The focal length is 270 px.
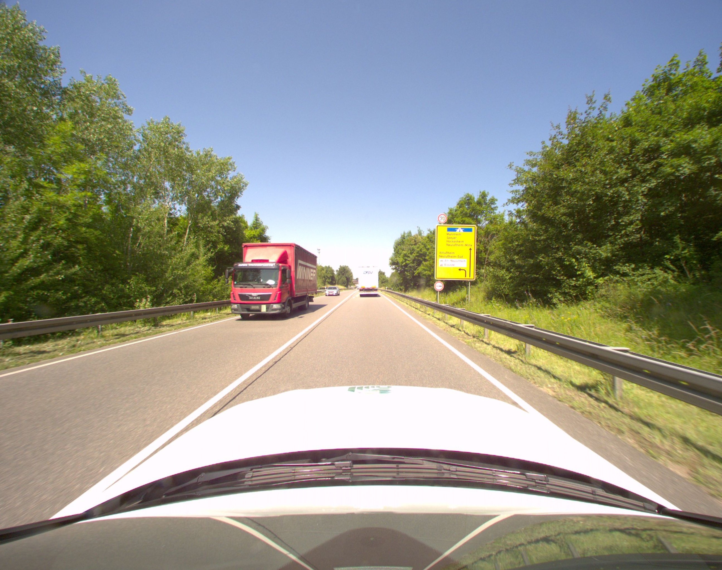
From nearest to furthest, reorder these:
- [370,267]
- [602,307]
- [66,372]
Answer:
[66,372], [602,307], [370,267]

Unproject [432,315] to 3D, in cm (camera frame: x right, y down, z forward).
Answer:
(320, 153, 1309)

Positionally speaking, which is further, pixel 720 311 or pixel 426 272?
pixel 426 272

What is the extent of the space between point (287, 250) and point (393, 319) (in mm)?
6749

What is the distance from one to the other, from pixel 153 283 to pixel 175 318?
3710 mm

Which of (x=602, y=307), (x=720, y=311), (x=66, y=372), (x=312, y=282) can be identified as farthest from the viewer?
(x=312, y=282)

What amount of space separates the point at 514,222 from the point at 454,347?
10.0 m

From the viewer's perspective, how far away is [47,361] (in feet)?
17.8

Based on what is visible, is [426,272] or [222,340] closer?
[222,340]

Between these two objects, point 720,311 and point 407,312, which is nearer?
point 720,311

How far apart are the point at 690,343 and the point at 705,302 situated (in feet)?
7.41

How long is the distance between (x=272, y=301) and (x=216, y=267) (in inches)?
514

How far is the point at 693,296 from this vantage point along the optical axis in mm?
6683

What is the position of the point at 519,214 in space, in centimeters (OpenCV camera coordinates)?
(762, -338, 1344)

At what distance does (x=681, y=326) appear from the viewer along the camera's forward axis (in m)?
5.86

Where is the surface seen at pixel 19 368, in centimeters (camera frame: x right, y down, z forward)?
(-643, 156, 502)

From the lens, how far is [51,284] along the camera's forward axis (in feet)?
28.3

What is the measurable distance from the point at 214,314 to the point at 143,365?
28.8 ft

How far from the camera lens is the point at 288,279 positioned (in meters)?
12.9

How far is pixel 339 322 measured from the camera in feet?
36.7

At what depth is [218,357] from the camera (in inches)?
227

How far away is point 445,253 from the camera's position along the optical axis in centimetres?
1697

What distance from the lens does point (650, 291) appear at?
709cm
